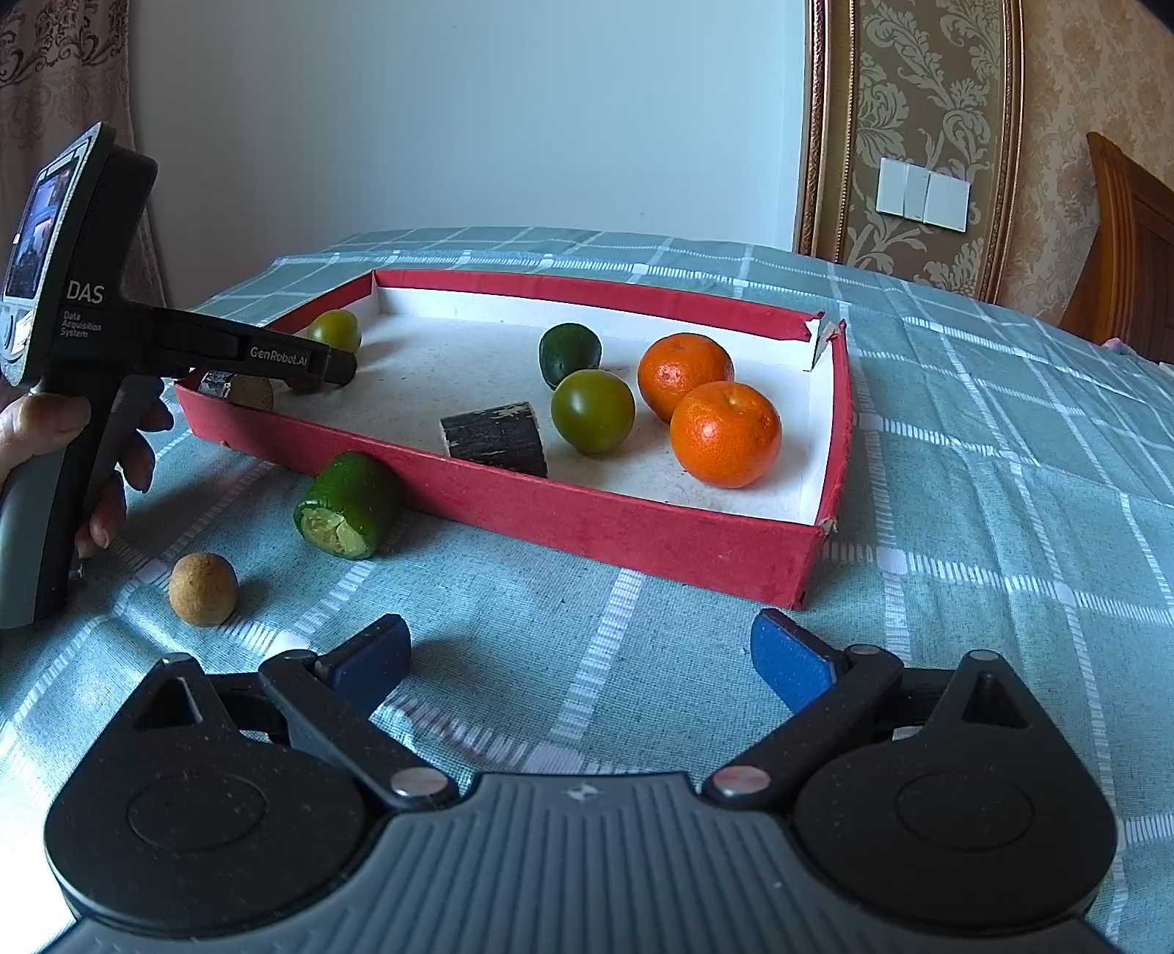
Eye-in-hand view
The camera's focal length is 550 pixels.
Input: Suppose the orange at x=723, y=432 doesn't move. Would the green tomato at x=336, y=326 have to travel farther from the camera or closer to the camera to reach it?
Output: Closer
Input: Look at the orange at x=723, y=432: is the green tomato at x=336, y=326 to its left or its right in the photo?
Output: Left
Input: which direction does the green tomato at x=336, y=326 need to be dragged to reach the green fruit at x=593, y=409, right or left?
Output: Right
Input: Does the width of the orange at x=723, y=432 fall short of 0.91 inches? Return a boolean.
Output: False
Input: Does the green fruit at x=593, y=409 measure wider than 3 inches? Return a boolean.
Output: False
